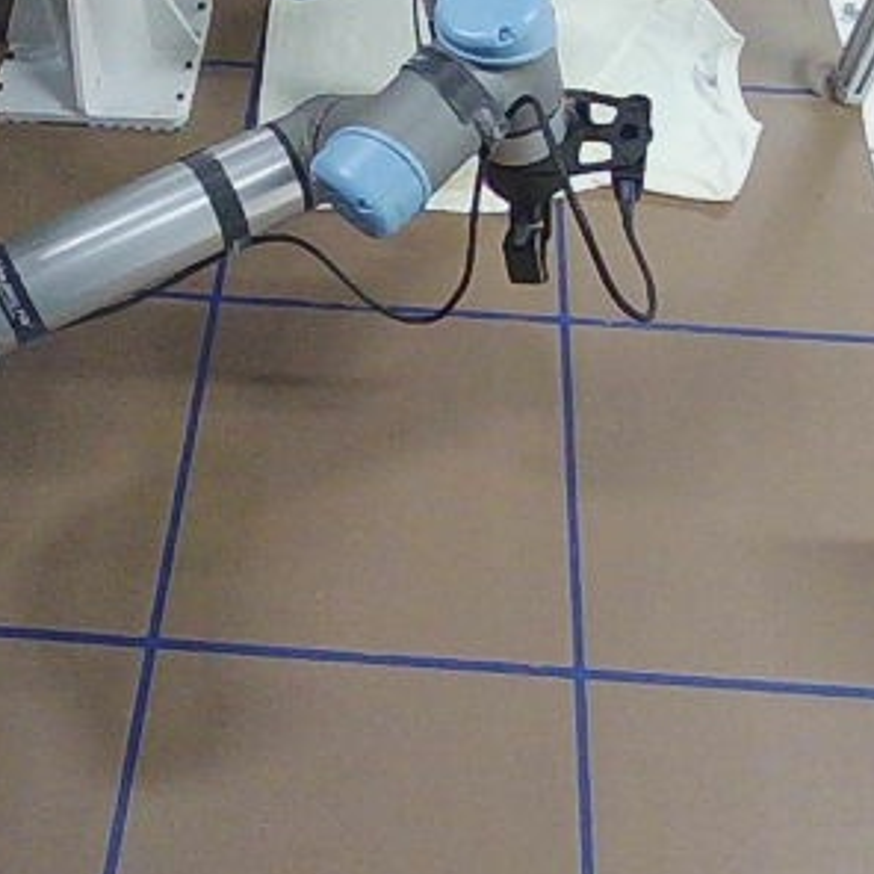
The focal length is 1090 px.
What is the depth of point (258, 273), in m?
1.272
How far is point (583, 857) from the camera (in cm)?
91.4
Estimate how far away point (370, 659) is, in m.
1.010
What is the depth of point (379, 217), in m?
0.713
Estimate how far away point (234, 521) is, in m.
1.089
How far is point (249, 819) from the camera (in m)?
0.931
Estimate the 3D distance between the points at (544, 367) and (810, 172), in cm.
46.3
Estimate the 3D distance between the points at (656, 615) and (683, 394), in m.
0.259
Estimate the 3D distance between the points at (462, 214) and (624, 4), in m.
0.462
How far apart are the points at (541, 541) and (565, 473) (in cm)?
8.1
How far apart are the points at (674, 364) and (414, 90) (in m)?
0.604
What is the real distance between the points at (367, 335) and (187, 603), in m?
0.358
